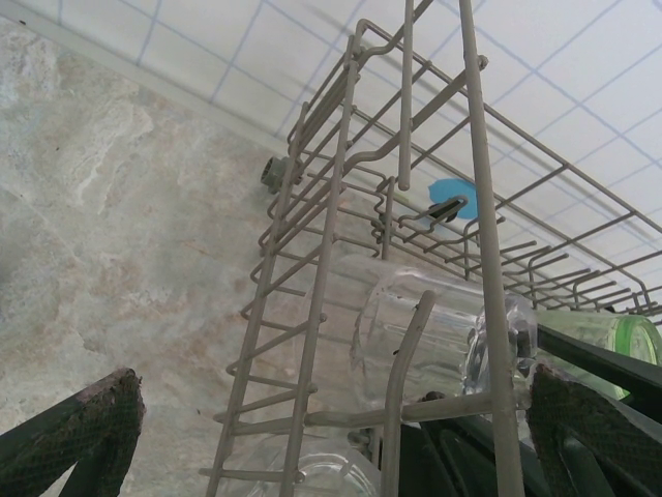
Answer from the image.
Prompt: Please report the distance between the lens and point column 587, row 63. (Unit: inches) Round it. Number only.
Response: 14

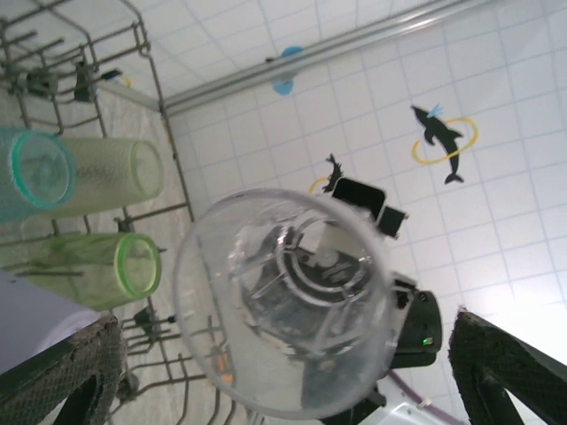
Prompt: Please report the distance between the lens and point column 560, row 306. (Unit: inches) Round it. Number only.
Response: 28

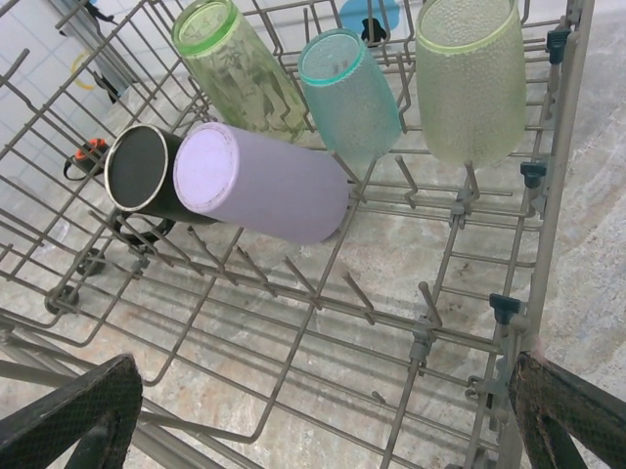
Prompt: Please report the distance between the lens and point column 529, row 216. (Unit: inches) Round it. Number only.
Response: 10

